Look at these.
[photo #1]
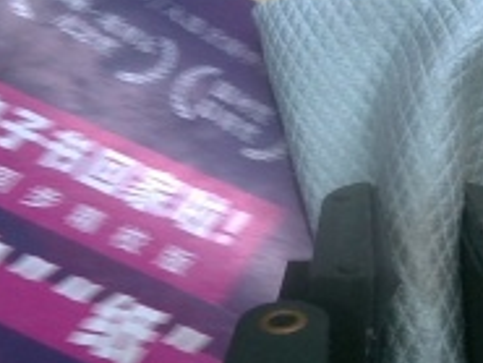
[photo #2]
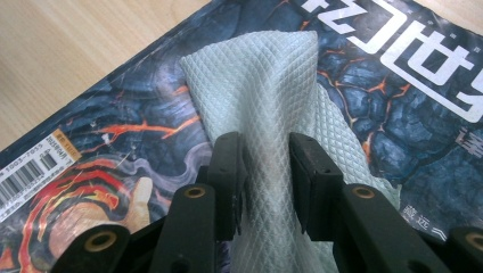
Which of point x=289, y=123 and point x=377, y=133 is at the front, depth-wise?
point x=289, y=123

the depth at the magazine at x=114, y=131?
11.6 centimetres

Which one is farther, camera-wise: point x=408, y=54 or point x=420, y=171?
point x=408, y=54

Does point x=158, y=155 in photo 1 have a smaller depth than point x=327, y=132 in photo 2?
no

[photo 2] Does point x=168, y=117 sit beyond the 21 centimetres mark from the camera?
no

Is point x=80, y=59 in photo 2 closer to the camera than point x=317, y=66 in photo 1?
no

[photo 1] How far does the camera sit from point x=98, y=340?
10.9 centimetres

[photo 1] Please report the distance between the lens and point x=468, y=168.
8.4 centimetres

